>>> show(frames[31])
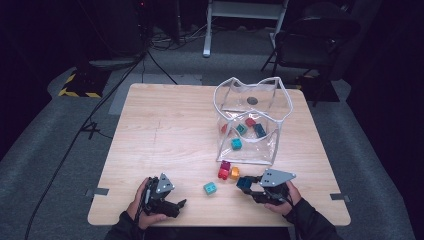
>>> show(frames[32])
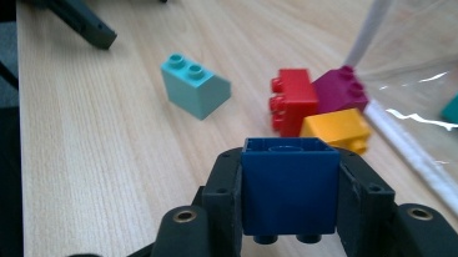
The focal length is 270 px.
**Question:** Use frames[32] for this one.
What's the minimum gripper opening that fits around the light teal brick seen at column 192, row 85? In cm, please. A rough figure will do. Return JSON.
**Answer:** {"answer_cm": 4}

